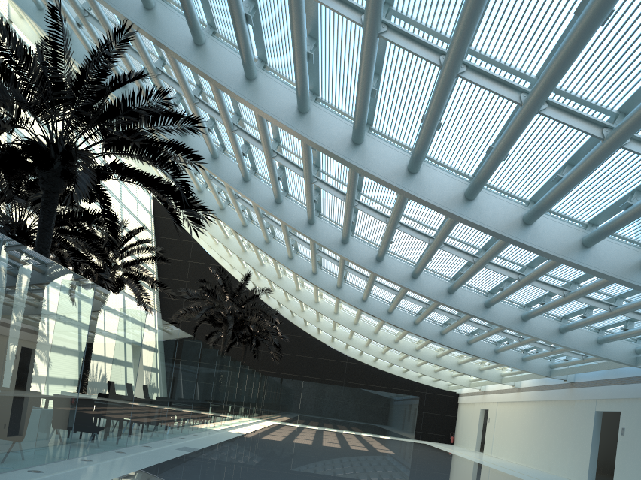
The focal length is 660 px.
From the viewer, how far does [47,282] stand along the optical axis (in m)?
8.31

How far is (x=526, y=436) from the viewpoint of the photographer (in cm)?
2536

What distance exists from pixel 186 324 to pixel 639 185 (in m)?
35.0

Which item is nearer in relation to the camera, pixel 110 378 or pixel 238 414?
pixel 110 378

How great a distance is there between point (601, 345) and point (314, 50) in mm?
10611

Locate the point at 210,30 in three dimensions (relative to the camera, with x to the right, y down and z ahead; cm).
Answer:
(-169, -316, 1098)

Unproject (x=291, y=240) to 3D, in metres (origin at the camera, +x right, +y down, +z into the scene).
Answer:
(-0.91, 0.05, 21.12)

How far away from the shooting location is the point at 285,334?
4055 cm

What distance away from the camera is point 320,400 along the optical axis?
38250 mm

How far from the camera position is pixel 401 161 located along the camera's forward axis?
10.4 meters

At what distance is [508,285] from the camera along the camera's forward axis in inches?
574

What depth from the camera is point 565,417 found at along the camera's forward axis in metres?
21.6

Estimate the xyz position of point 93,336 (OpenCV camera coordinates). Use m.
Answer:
(-3.47, 1.46, 9.99)

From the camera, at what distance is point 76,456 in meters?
9.60

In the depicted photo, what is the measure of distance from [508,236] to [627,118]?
3.48 metres

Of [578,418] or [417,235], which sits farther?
[578,418]

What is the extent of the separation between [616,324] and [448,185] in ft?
24.1

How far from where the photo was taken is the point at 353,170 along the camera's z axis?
1058cm

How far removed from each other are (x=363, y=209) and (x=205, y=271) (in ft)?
96.1

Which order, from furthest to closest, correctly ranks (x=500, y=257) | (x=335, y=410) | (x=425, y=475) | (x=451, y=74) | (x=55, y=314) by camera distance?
(x=335, y=410) > (x=425, y=475) > (x=500, y=257) > (x=55, y=314) > (x=451, y=74)

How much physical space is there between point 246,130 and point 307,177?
203 cm

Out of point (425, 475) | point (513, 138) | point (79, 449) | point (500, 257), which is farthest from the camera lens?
point (425, 475)

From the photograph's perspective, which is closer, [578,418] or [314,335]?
[578,418]
